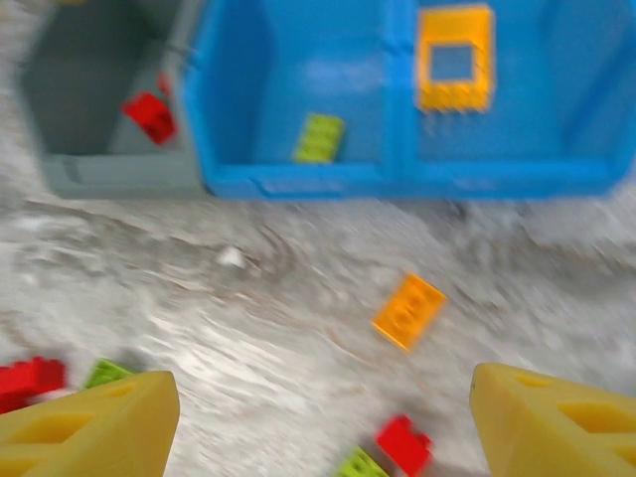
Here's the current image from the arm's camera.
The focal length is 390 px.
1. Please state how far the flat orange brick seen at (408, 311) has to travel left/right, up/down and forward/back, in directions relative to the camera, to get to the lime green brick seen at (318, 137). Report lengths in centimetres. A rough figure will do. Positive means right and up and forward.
-6, +14, +7
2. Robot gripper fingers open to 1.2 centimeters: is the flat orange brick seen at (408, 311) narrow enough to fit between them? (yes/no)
no
